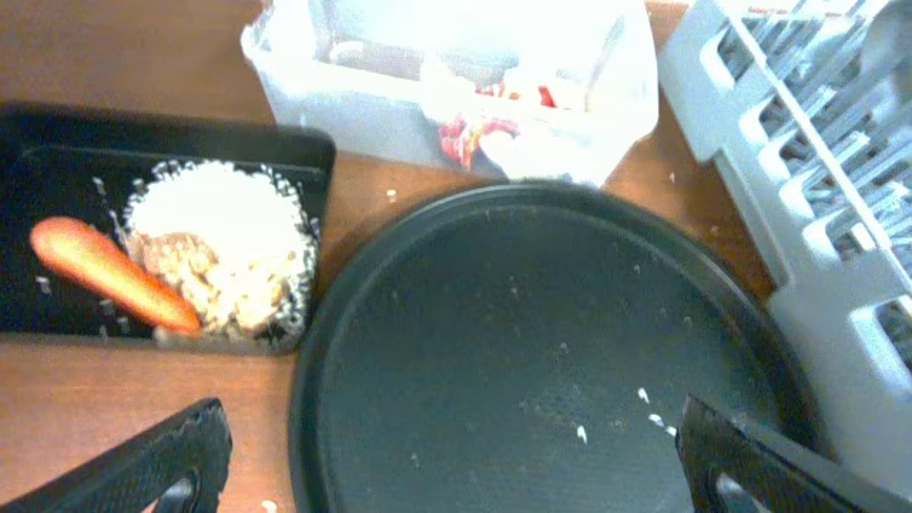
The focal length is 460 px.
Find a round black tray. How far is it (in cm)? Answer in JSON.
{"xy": [542, 355], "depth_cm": 34.0}
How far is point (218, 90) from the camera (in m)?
0.43
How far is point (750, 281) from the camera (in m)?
0.40
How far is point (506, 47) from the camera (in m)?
0.47
